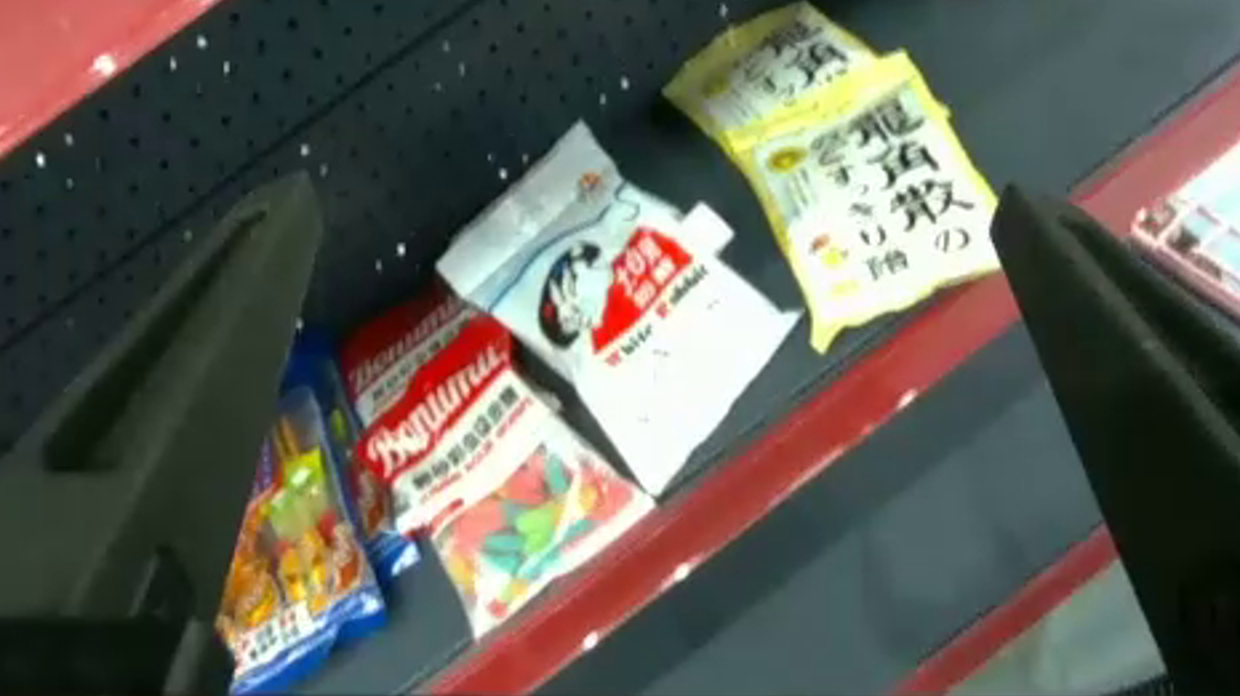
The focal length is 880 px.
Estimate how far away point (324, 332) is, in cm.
68.6
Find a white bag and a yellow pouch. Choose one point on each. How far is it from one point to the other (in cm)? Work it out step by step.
White bag: at (628, 297), depth ≈ 55.7 cm
Yellow pouch: at (849, 166), depth ≈ 56.7 cm
Difference across the image ≈ 16.5 cm
Depth difference = 56.7 − 55.7 = 1.0 cm
Straight-line distance = √(difference across the image² + depth difference²) = √(16.5² + 1.0²) = 16.5 cm
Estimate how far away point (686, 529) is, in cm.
51.0
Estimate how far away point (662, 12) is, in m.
0.672
